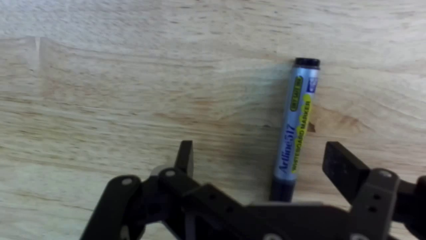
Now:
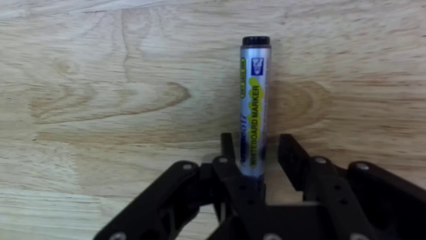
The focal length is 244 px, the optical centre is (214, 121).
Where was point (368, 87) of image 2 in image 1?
[6, 101]
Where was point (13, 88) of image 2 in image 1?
out of view
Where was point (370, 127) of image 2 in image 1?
[14, 131]
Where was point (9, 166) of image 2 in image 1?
out of view
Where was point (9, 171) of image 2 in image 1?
out of view
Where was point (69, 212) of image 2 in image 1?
out of view
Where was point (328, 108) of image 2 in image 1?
out of view
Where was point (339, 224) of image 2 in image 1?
on the gripper
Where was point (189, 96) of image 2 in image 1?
out of view
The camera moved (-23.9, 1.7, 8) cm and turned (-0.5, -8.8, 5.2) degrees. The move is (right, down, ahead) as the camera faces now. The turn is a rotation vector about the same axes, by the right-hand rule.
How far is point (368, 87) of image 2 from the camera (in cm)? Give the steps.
Match in image 1: (6, 101)
Lens distortion: small
Corrected for the turn = (6, 101) rotated by (0.5, 8.8, -5.2) degrees = (63, 116)
Shift in x = 63 - 368 = -305 px
Pixels from centre = 63 - 214 = -151 px
Depth = (focal length × move right - pixels from centre × move ahead) / shift = (244 × (-23.9) - (-151) × 8) / (-305) = (-5831.6 - (-1208)) / (-305) = -4623.6 / (-305) = 15.2 cm
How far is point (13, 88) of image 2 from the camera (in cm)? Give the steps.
Match in image 1: out of view, so can't triangulate
Estimated depth ≈ 21.0 cm
